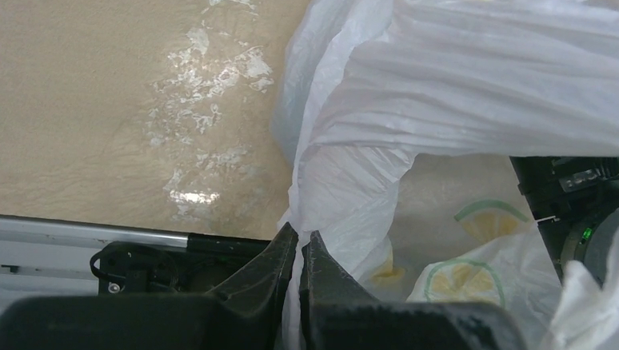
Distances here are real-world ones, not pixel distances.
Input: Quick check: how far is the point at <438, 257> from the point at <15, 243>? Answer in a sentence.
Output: The distance from the point at <438, 257> to the point at <15, 243> is 37.4cm.
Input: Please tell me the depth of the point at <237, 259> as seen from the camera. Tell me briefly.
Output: The point at <237, 259> is at a depth of 30.8cm.
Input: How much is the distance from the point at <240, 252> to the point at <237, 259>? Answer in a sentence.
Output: The Euclidean distance from the point at <240, 252> to the point at <237, 259> measures 0.7cm.
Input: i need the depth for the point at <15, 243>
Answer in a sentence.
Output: Seen from the camera, the point at <15, 243> lies at a depth of 29.4cm.
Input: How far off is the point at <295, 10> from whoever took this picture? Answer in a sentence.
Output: The distance from the camera to the point at <295, 10> is 27.6cm.
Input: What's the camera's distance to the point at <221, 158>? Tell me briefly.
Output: The point at <221, 158> lies at roughly 29.6cm from the camera.
